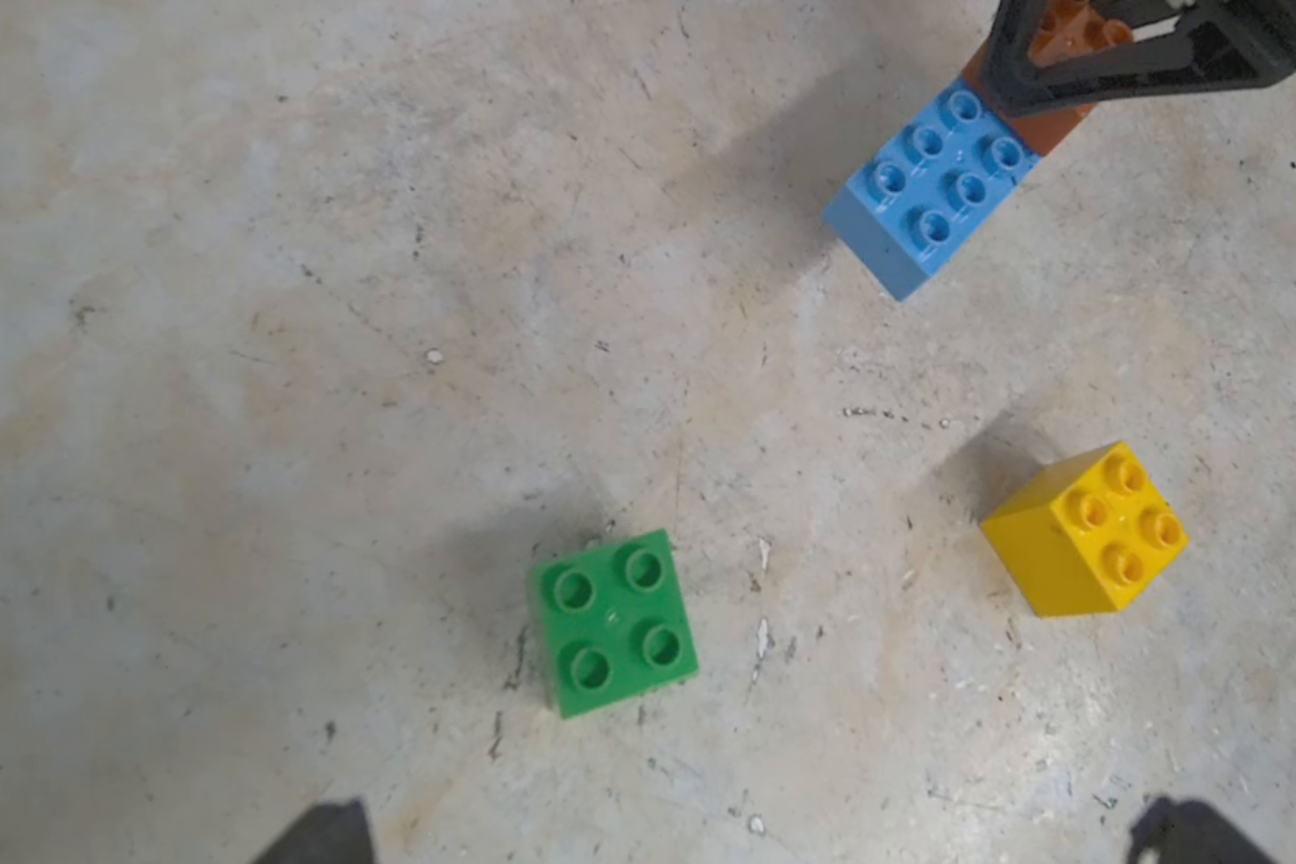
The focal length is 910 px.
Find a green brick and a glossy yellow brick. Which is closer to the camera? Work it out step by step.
Green brick: at (614, 623), depth ≈ 20.2 cm
Glossy yellow brick: at (1087, 531), depth ≈ 24.0 cm
Depths: 20.2 < 24.0
Closer: green brick
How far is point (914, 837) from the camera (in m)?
0.243
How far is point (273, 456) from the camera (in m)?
0.228
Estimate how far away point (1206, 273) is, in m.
0.327
